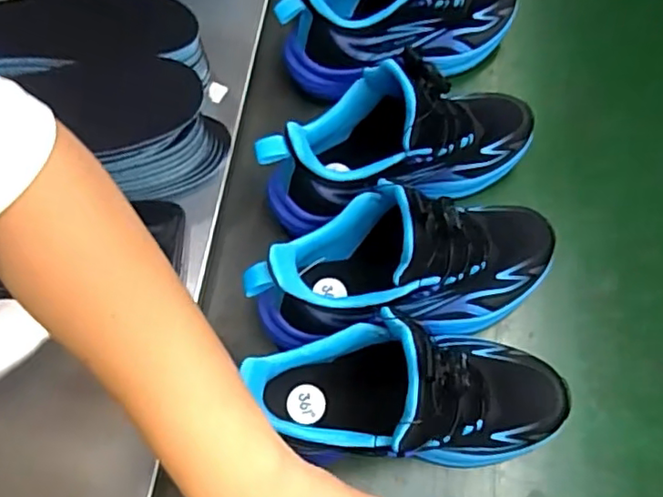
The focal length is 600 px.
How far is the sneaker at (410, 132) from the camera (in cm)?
49.8
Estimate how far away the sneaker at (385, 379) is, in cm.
39.5
